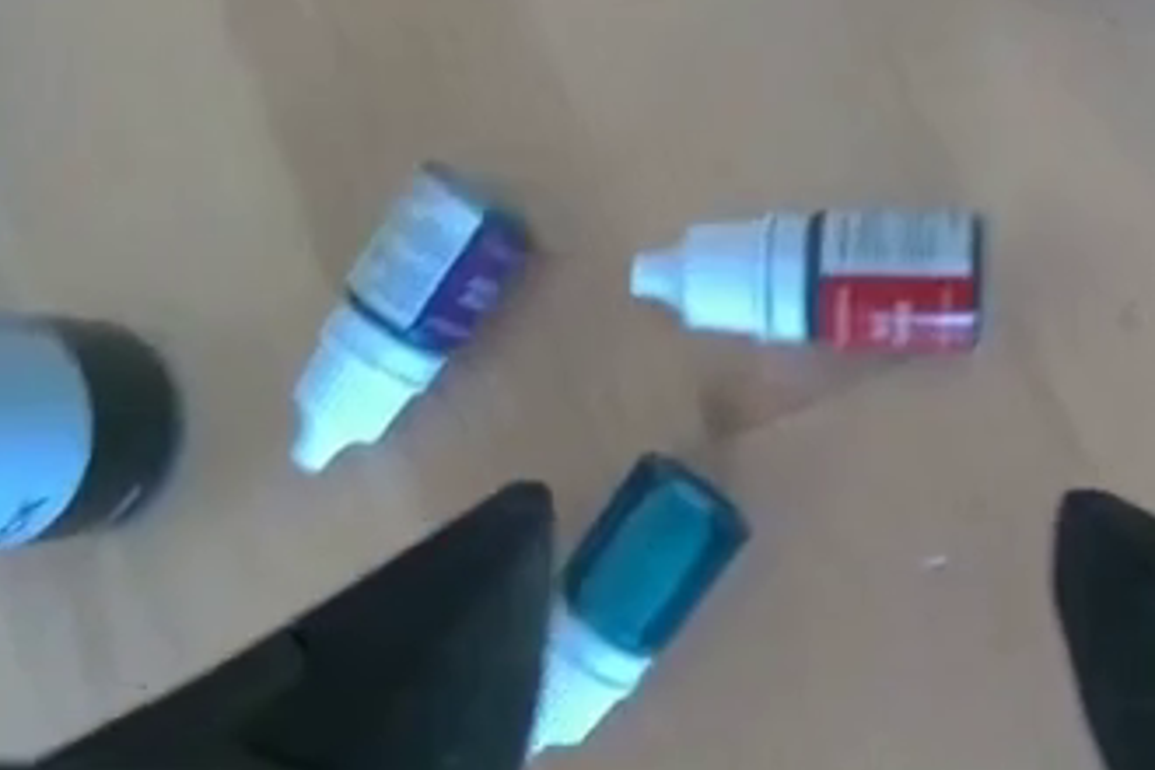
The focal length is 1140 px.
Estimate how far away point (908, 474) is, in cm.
16.4
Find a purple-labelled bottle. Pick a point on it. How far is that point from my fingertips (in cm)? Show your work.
Where the fingertips would meet: at (816, 562), depth: about 10.9 cm
Purple-labelled bottle: at (446, 257), depth: about 15.8 cm
Ahead = object depth - fingertip depth = 15.8 - 10.9 = 4.9 cm
Right of the fingertips: about -4.7 cm
Down from the fingertips: about -3.4 cm
Total distance = sqrt(ahead^2 + right^2 + down^2) = sqrt(4.9^2 + (-4.7)^2 + (-3.4)^2) = 7.6 cm
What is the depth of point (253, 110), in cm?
18.3
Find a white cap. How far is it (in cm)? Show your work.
Position in the image: (369, 372)
Edges: (302, 375), (391, 424)
Span in the image = sqrt((391 - 302)^2 + (424 - 375)^2) = 102 px
Actual span: about 1.4 cm
Depth = focal length * actual span / span in the image = 1140 * 1.4 / 102 = 15.6 cm
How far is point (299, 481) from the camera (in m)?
0.179
